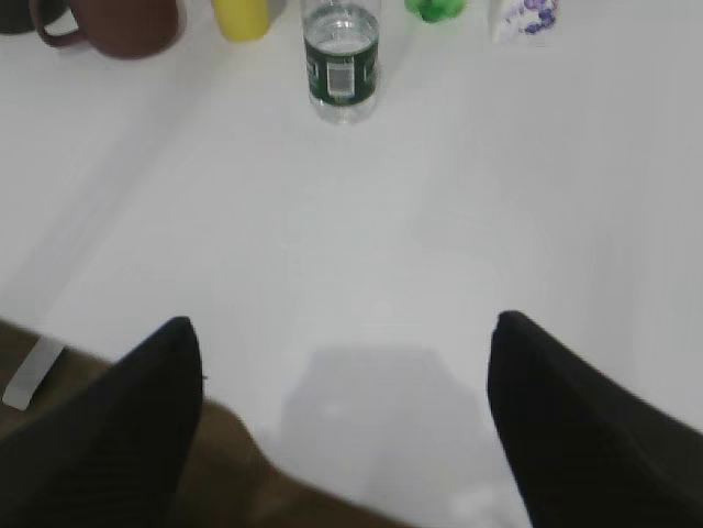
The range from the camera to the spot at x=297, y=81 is 46 cm.
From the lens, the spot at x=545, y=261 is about 37 cm away.
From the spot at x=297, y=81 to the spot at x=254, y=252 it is 17 cm.
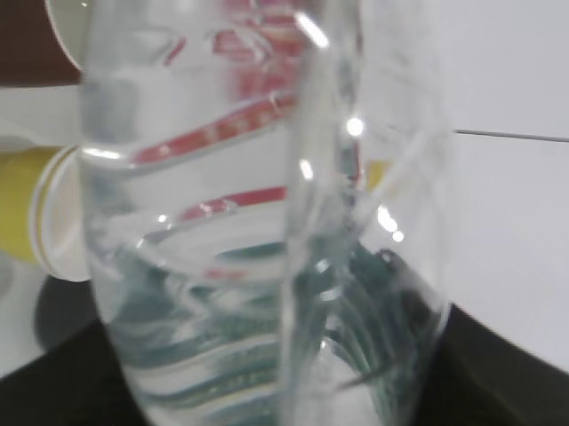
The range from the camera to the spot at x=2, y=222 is 19 cm.
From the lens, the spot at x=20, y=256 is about 20 cm away.
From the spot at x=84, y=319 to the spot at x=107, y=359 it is 27 cm.
